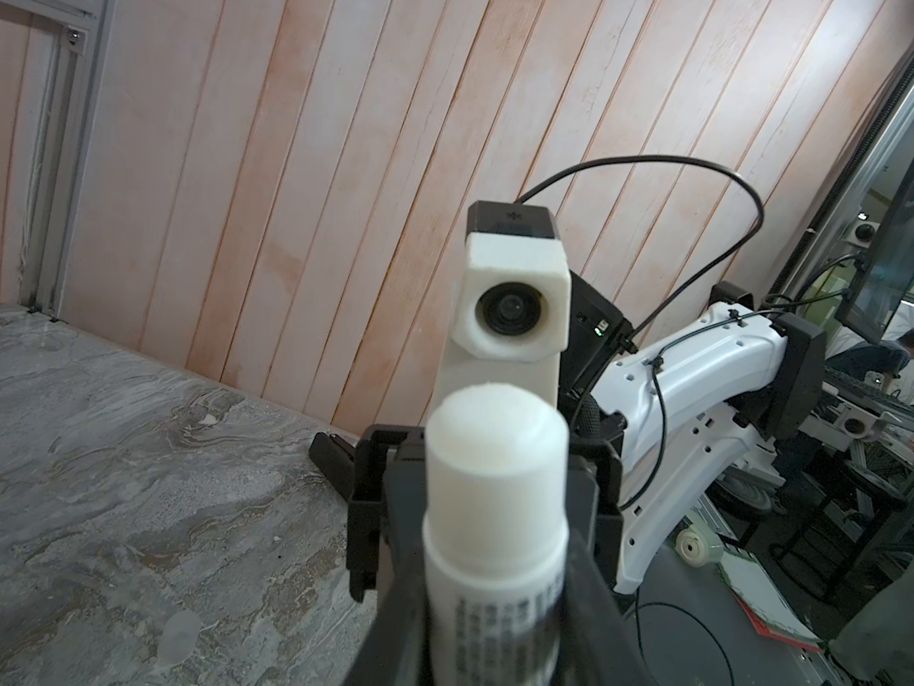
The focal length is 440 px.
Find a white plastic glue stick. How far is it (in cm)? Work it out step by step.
Position in the image: (494, 525)
Edge pixels: (422, 534), (568, 534)
Apparent span = 568 - 422 = 146 px
Real span ≈ 2.5 cm
Distance = focal length * real span / apparent span = 440 * 2.5 / 146 = 7.5 cm
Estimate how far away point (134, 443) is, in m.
0.503
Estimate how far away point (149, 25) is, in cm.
57.9
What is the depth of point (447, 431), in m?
0.072
